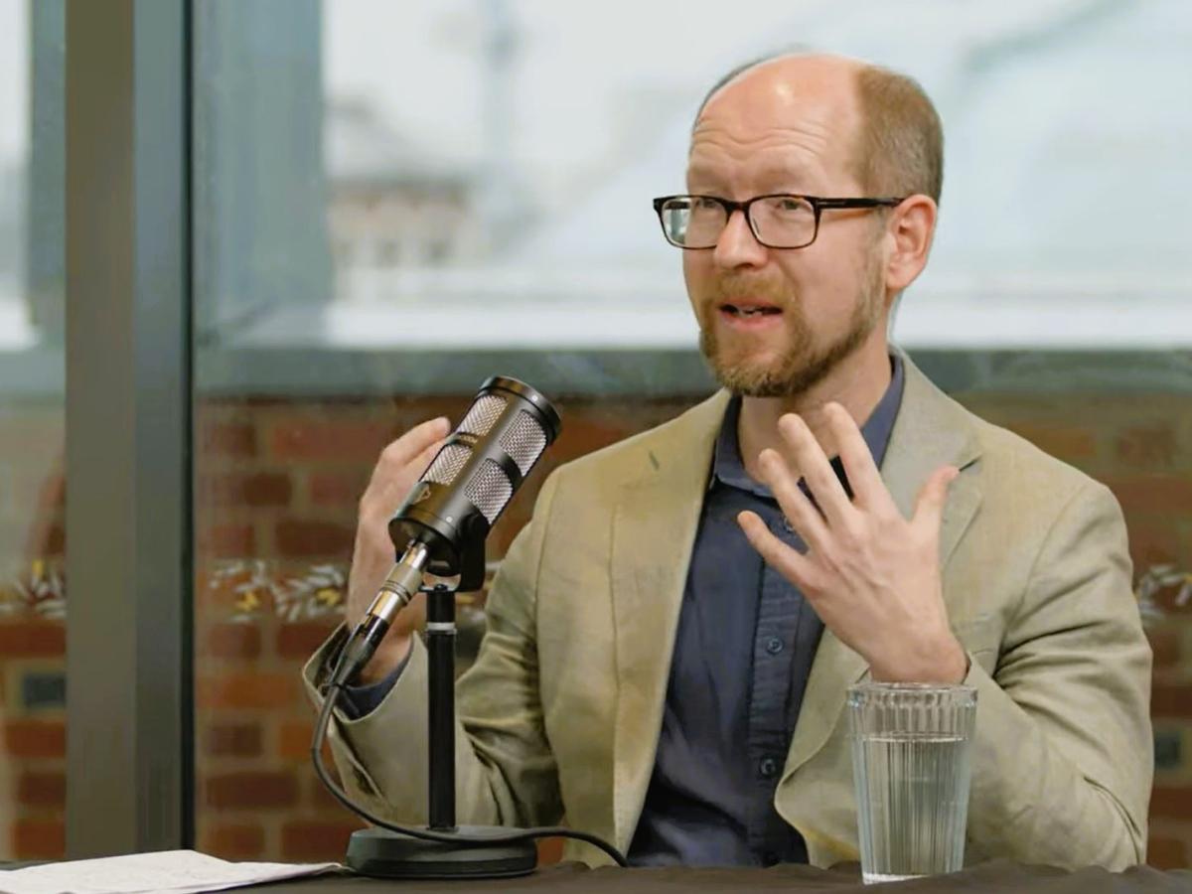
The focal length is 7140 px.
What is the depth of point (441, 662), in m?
4.611
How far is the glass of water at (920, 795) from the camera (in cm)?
456.7
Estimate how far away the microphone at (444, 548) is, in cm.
461.1
